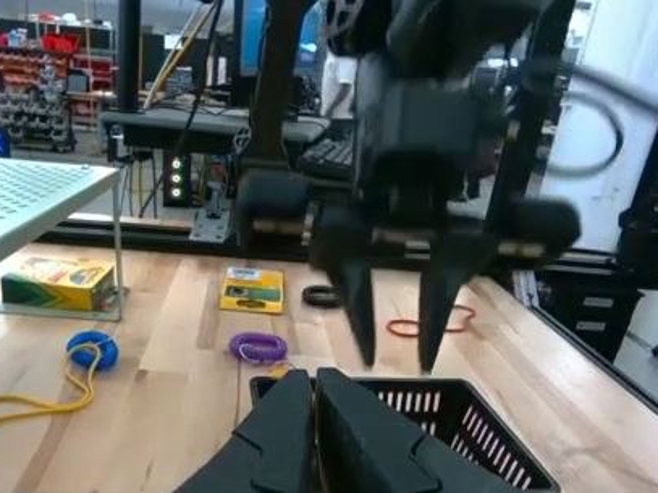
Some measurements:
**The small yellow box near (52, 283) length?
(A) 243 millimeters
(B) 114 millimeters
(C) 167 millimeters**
(B) 114 millimeters

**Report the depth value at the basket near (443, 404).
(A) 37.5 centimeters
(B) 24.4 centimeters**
(A) 37.5 centimeters

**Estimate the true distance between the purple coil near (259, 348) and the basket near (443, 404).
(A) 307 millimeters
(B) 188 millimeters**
(B) 188 millimeters

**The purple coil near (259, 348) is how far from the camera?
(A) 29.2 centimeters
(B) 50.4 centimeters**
(B) 50.4 centimeters

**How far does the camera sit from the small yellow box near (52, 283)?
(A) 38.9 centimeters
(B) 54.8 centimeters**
(B) 54.8 centimeters

